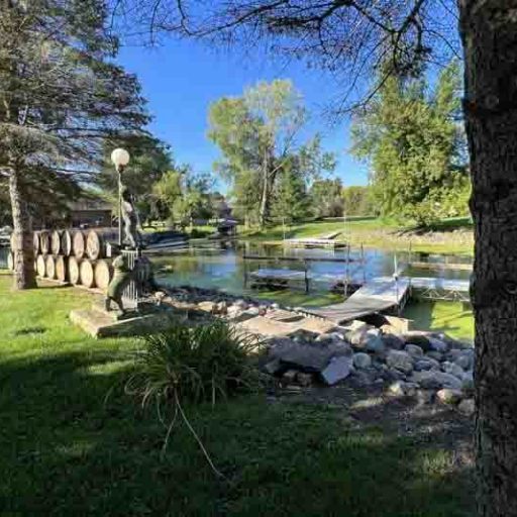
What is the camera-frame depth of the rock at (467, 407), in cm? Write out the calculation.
Edges: (466, 398), (466, 415)
Real span across the view ≈ 11.0 cm
Span in pixels = 415 − 398 = 17 px
Focal length ≈ 440 px
Depth = focal length × real span ÷ span in pixels = 440 × 11.0 ÷ 17 = 284.7 cm
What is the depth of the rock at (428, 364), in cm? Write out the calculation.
Edges: (414, 364), (439, 363)
Real span across the view ≈ 22.4 cm
Span in pixels = √((439 − 414)² + (364 − 363)²) = 25 px
Depth = focal length × real span ÷ span in pixels = 440 × 22.4 ÷ 25 = 394.2 cm
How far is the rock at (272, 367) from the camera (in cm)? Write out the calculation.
Edges: (264, 369), (280, 360)
Real span across the view ≈ 15.4 cm
Span in pixels = √((280 − 264)² + (369 − 360)²) = 18 px
Depth = focal length × real span ÷ span in pixels = 440 × 15.4 ÷ 18 = 376.4 cm
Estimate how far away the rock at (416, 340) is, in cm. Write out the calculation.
Edges: (402, 335), (430, 345)
Real span across the view ≈ 32.6 cm
Span in pixels = √((430 − 402)² + (345 − 335)²) = 30 px
Depth = focal length × real span ÷ span in pixels = 440 × 32.6 ÷ 30 = 478.1 cm
